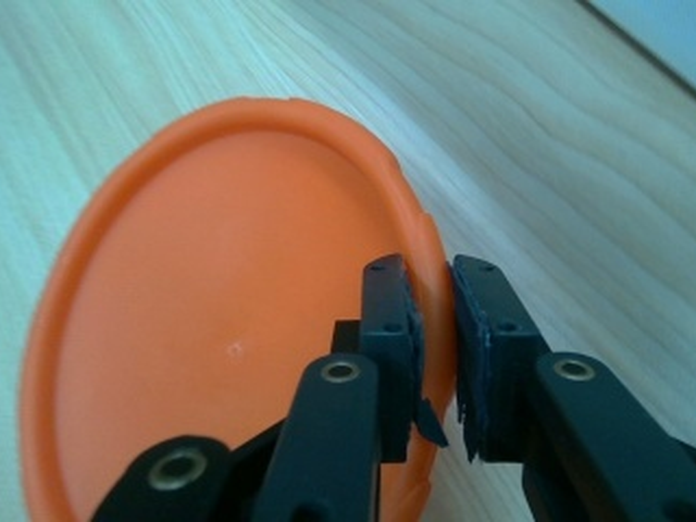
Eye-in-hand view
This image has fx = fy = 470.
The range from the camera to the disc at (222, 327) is 14.9 centimetres.
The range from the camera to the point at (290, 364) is 13.4 centimetres.
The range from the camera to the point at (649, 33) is 14.9 centimetres.
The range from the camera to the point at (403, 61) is 18.0 centimetres.
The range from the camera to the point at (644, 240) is 13.9 centimetres.
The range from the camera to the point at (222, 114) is 16.3 centimetres.
